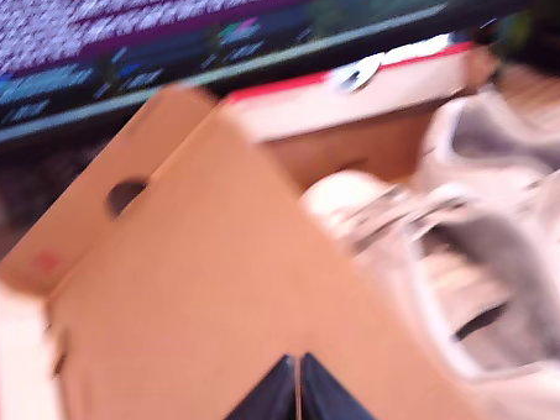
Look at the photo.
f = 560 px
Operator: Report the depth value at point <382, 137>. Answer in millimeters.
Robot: 477 mm or so.
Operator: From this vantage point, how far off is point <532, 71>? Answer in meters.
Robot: Its depth is about 0.677 m.
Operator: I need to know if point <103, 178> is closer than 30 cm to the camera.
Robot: no
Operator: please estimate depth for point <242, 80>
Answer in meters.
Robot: Somewhere near 0.439 m.
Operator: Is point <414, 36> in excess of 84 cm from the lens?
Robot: no
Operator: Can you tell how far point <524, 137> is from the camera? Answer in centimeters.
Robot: About 40.7 cm.
